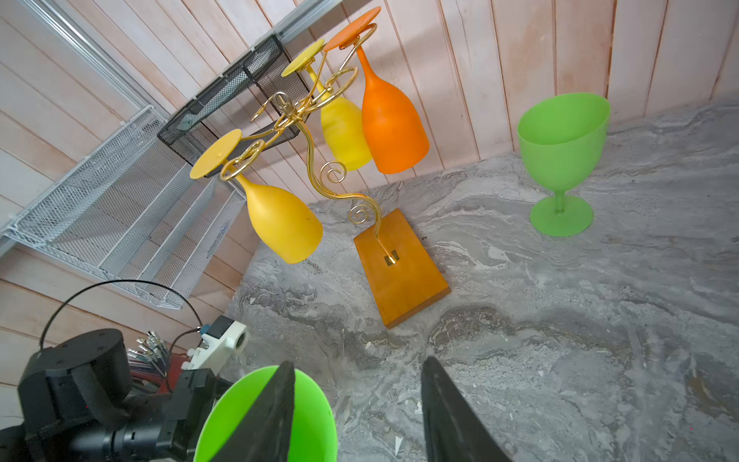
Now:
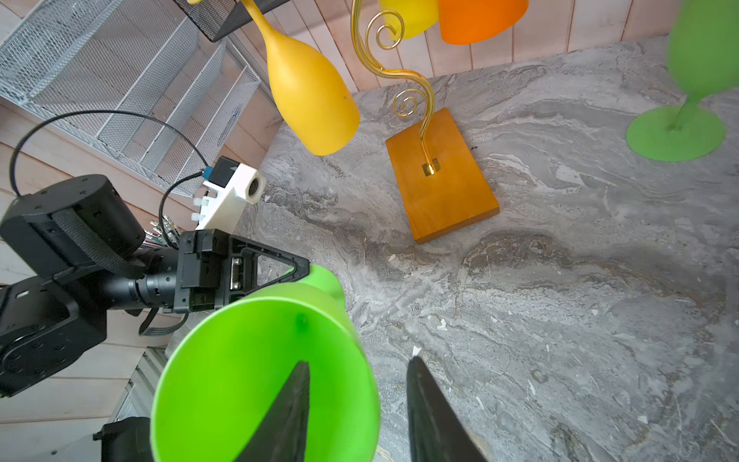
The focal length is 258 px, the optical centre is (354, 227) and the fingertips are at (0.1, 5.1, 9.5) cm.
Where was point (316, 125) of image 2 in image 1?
[287, 243]
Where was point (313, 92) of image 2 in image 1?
[283, 219]
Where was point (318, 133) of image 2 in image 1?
[289, 248]
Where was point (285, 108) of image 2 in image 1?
[262, 233]
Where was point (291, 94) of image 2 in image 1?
[266, 223]
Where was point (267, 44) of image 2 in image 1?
[246, 191]
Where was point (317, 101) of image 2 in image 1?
[286, 225]
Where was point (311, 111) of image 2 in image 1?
[282, 233]
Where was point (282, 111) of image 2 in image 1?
[259, 234]
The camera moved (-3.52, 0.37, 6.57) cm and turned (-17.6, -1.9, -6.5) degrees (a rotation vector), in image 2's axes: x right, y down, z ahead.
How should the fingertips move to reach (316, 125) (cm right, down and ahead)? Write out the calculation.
Match in image 1: (287, 243)
Lens distortion: small, but non-square pixels can throw off triangulation
Depth ≈ 28.3 cm
Right of the camera ≈ -4.2 cm
Down from the camera ≈ -10.4 cm
Offset = (right, down, depth) − fingertips = (-4.2, -10.4, 28.3) − (0.1, 5.1, 9.5) = (-4.3, -15.5, 18.8) cm
Between the fingers? no
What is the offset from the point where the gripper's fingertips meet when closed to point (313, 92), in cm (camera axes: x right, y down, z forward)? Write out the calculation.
Match in image 1: (283, 219)
Lens distortion: small, but non-square pixels can throw off triangulation
Depth ≈ 26.0 cm
Right of the camera ≈ -4.1 cm
Down from the camera ≈ -12.7 cm
Offset = (right, down, depth) − fingertips = (-4.1, -12.7, 26.0) − (0.1, 5.1, 9.5) = (-4.2, -17.8, 16.5) cm
Between the fingers? no
